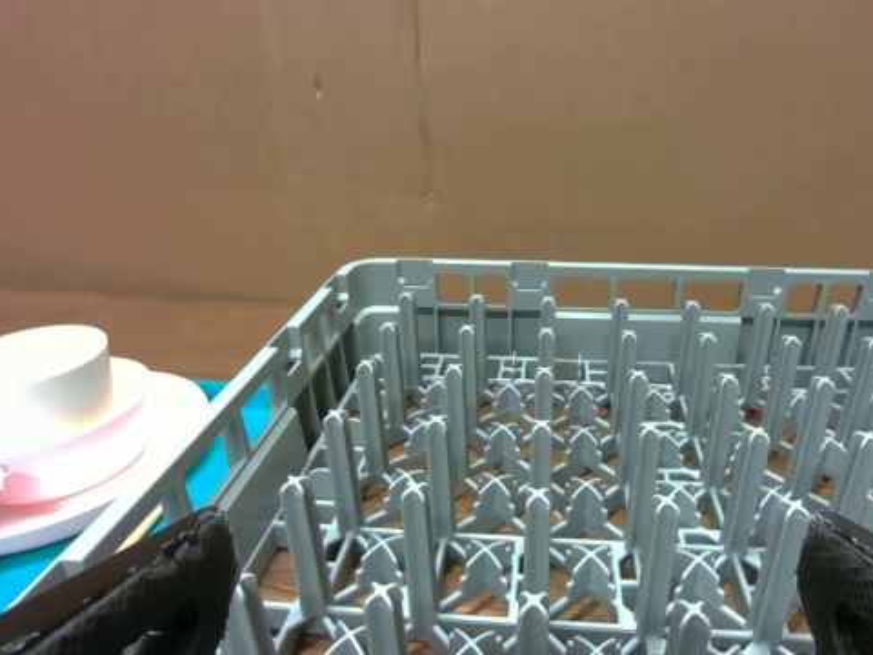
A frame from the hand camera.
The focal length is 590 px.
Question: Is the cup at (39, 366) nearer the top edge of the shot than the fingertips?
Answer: yes

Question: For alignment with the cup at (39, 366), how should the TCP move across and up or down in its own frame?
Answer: left 10.9 in / down 3.6 in

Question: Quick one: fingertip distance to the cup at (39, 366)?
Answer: 14.5 in

